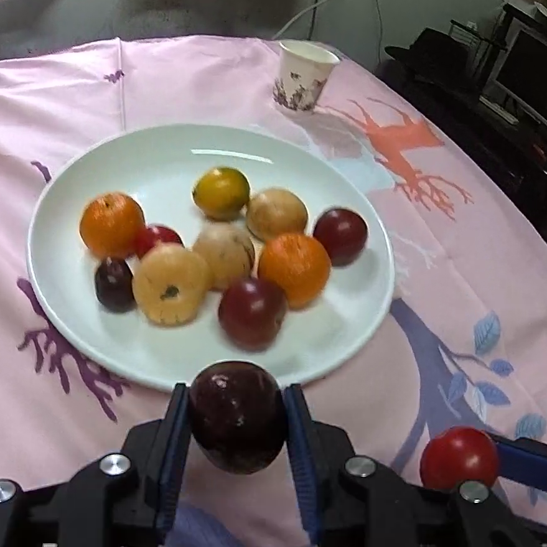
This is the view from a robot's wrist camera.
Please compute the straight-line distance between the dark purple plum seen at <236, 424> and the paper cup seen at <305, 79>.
Estimated: 404 millimeters.
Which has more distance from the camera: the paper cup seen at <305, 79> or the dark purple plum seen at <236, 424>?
That's the paper cup.
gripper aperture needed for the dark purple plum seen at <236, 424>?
Around 28 millimeters, I'd say.
